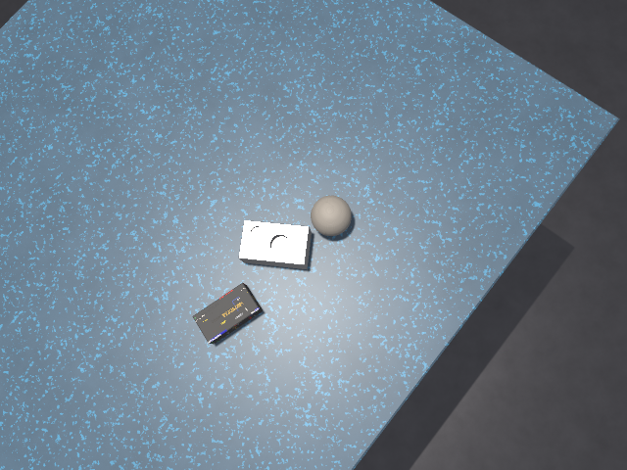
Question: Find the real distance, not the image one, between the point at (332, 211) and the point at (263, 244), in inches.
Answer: 3

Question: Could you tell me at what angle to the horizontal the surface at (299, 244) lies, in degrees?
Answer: 0

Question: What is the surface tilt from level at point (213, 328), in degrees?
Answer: 0

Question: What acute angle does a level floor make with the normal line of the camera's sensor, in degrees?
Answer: 76

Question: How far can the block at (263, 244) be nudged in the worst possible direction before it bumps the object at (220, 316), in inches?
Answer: 1

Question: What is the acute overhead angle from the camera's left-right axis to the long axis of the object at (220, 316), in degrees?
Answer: 34

